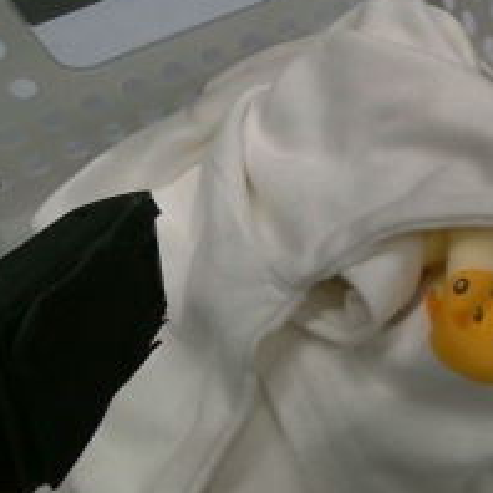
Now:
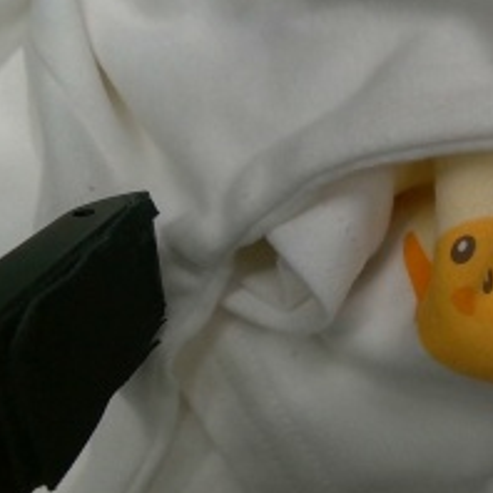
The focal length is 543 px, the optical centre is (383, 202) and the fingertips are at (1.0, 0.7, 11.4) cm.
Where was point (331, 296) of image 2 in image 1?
[376, 311]
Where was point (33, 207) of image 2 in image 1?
[190, 258]
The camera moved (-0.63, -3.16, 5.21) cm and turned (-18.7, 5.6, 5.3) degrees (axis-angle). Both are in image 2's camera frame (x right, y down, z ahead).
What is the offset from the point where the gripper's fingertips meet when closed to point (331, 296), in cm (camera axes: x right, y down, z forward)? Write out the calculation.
Same point in image 1: (376, 311)
Lens distortion: small
Corrected for the turn = (376, 311) rotated by (18.7, -5.6, -5.3) degrees = (325, 135)
Disparity in y = 135 - 296 = -161 px
Pixels from centre = 135 - 202 = -67 px
Depth = (focal length * move down - pixels from centre * move ahead) / disparity = (543 * (-3.16) - (-67) * 5.21) / (-161) = (-1715.88 - (-349.07)) / (-161) = -1366.81 / (-161) = 8.5 cm
Right of the camera = (x - centre x) * depth / focal length = (331 - 383) * 8.5 / 543 = -0.8 cm
Down from the camera = (y - centre y) * depth / focal length = (296 - 202) * 8.5 / 543 = 1.5 cm
Offset = (right, down, depth) - fingertips = (-0.8, 1.5, 8.5) - (1.0, 0.7, 11.4) = (-1.8, 0.8, -2.9) cm
Would closing now pinch that exact spot? maybe
